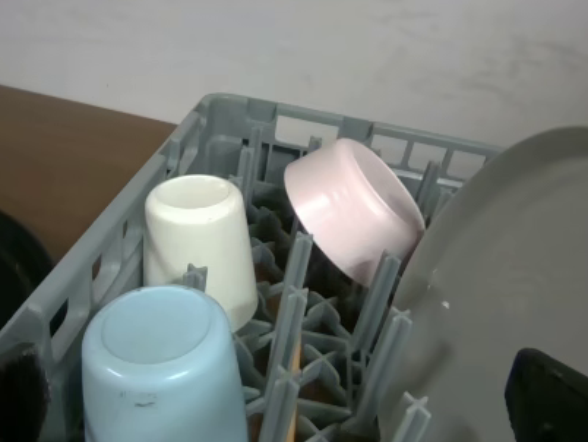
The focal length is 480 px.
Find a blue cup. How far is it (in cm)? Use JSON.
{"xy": [158, 373], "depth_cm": 16.2}
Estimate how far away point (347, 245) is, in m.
0.311
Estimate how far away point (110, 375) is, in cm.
16.1
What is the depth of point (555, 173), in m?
0.241
